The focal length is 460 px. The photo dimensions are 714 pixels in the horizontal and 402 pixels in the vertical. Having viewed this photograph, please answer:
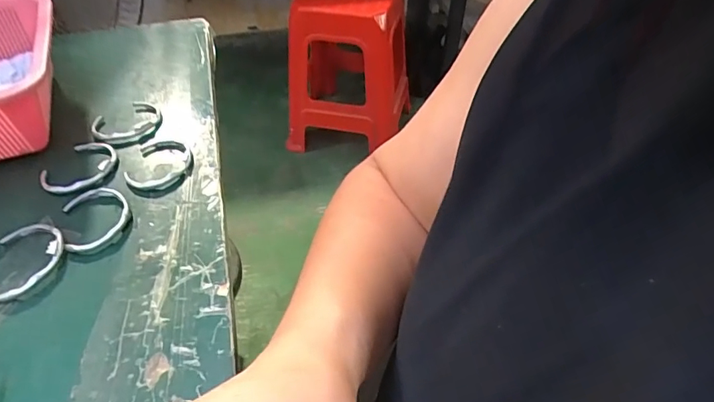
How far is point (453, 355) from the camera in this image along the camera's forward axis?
0.611ft

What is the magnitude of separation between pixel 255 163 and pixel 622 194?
1.488 m

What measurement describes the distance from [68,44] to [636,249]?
62.6 centimetres

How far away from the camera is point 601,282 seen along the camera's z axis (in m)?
0.152

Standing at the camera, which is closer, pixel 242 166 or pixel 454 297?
pixel 454 297

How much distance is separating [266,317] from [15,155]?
75.6cm

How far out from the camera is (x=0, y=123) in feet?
1.314

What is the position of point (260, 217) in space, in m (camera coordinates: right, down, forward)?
(-0.283, 0.048, 1.366)

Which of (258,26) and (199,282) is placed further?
(258,26)

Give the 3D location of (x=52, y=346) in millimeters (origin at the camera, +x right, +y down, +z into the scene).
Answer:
(-203, 98, 311)

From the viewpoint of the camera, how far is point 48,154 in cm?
44.1

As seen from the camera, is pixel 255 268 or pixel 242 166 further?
pixel 242 166

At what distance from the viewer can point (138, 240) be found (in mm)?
373

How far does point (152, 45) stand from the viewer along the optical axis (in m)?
0.581

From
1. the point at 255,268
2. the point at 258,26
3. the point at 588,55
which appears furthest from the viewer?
the point at 258,26

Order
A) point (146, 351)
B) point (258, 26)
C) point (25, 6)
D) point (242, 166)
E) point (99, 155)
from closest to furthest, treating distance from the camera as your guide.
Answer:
point (146, 351), point (99, 155), point (25, 6), point (242, 166), point (258, 26)

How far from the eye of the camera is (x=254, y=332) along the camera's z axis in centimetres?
108.7

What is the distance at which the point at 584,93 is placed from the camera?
17.4 centimetres

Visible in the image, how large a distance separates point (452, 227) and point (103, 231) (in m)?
0.297

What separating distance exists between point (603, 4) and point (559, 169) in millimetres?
69

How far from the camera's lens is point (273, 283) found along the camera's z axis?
3.977 ft

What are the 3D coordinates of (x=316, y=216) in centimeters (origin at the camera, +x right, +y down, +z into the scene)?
(-11.8, 4.7, 137.4)

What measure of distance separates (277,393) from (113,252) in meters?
0.265
